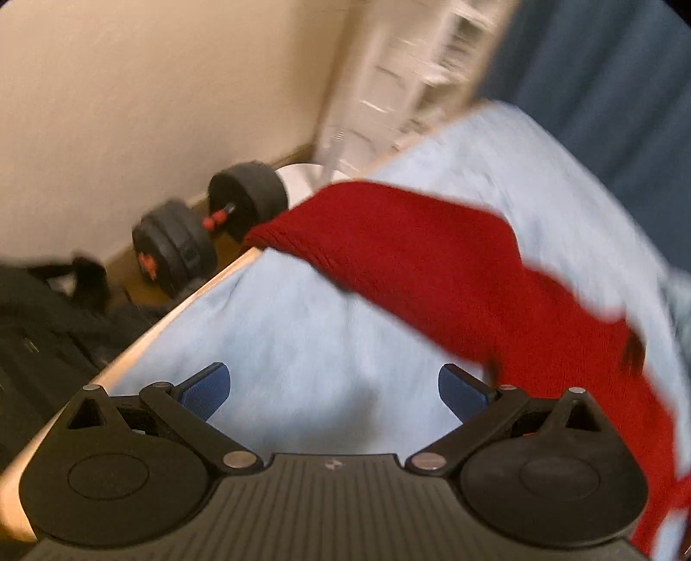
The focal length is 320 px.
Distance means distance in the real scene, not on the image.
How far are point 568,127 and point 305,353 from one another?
126.5 centimetres

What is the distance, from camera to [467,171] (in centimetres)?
39.0

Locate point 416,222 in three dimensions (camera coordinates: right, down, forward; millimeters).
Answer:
(68, -57, 267)

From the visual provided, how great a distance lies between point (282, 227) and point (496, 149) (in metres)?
0.478

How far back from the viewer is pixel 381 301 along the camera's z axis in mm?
225

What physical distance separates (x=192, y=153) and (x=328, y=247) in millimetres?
592

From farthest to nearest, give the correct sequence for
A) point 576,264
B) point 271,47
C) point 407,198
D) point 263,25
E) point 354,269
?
point 271,47 → point 263,25 → point 576,264 → point 407,198 → point 354,269

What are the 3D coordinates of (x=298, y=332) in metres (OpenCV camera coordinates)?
(-0.024, 0.026, 0.197)

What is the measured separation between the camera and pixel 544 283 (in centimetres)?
28.1

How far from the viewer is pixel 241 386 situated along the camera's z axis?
6.52 inches

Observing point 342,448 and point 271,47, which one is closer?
point 342,448

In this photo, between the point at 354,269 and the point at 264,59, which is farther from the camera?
the point at 264,59

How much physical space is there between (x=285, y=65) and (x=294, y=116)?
0.637 ft

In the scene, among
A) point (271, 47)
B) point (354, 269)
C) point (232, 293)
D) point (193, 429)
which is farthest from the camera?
point (271, 47)

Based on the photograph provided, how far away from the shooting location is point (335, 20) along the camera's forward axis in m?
0.638

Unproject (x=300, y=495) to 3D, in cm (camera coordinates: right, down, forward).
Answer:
(-0.7, 3.8, 5.1)

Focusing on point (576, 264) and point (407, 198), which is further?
point (576, 264)

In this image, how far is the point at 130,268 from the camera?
2.068 ft

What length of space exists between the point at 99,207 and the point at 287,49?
561 mm

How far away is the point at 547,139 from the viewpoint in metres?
0.771

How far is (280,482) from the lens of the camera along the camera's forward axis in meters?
0.054

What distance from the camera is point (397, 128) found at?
0.842 m

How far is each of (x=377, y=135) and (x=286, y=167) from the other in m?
0.295
